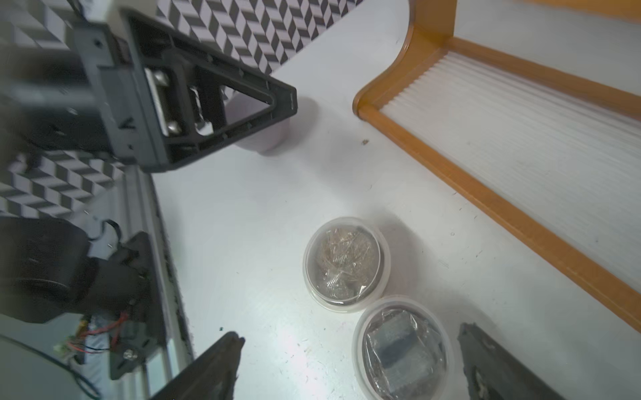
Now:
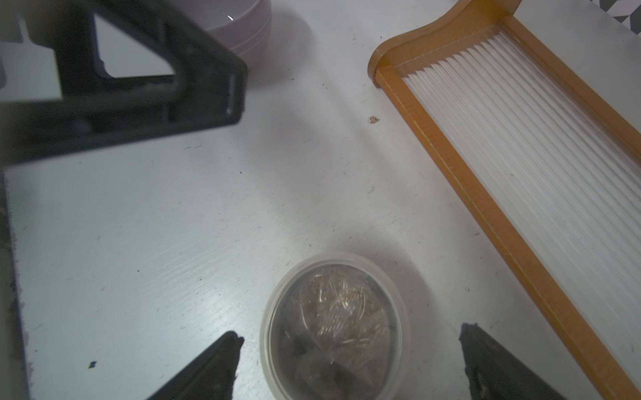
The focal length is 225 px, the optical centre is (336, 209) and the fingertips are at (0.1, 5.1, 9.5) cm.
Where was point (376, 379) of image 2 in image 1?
[369, 278]
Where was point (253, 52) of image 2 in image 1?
[282, 128]
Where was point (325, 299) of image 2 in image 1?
[334, 242]
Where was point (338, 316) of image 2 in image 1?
[342, 249]
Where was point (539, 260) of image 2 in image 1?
[498, 195]
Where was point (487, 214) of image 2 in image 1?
[450, 174]
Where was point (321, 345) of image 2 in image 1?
[334, 266]
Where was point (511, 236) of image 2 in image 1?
[471, 185]
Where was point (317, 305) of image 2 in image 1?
[331, 246]
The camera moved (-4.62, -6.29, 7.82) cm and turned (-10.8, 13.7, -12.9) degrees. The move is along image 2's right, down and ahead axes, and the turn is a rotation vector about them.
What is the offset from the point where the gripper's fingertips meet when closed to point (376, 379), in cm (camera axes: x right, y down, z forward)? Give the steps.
Match in image 1: (369, 278)
Lens distortion: small
Corrected for the turn = (369, 278) rotated by (10.8, -13.7, 12.9) degrees = (304, 233)
Disparity in y = 233 − 379 = -146 px
Pixels from centre = 233 − 209 = 24 px
Depth = (focal length × move down − pixels from centre × move ahead) ÷ disparity = (225 × (-6.29) − 24 × 7.82) ÷ (-146) = (-1415.25 − 187.68) ÷ (-146) = -1602.93 ÷ (-146) = 11.0 cm
Right of the camera ≈ 1.9 cm
Down from the camera ≈ 7.8 cm
Offset = (right, down, depth) − fingertips = (1.9, 7.8, 11.0) − (0.1, 5.1, 9.5) = (1.8, 2.7, 1.5) cm
Between the fingers? no
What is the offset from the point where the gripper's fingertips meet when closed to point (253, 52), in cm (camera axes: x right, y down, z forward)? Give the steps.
Match in image 1: (282, 128)
Lens distortion: small, but non-square pixels can throw off triangulation
Depth by eye ≈ 22.6 cm
Right of the camera ≈ -8.4 cm
Down from the camera ≈ -14.9 cm
Offset = (right, down, depth) − fingertips = (-8.4, -14.9, 22.6) − (0.1, 5.1, 9.5) = (-8.5, -20.0, 13.1) cm
Between the fingers? no
